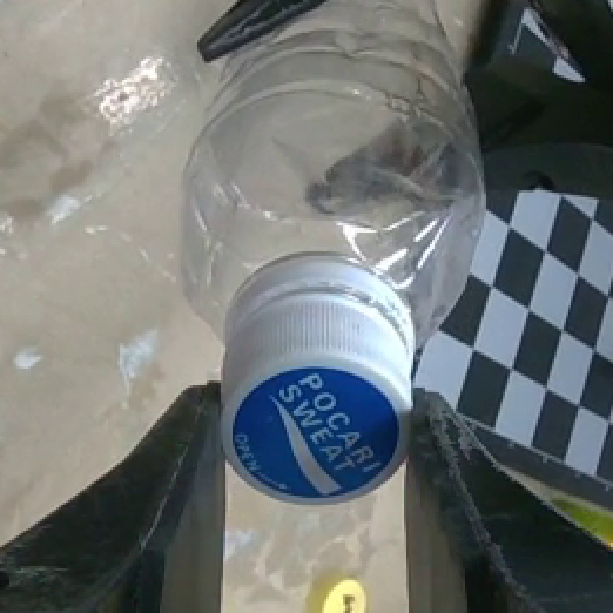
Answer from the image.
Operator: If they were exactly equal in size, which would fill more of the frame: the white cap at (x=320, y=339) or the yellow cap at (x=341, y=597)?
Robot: the white cap
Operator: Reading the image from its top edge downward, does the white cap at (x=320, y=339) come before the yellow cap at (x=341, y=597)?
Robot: yes
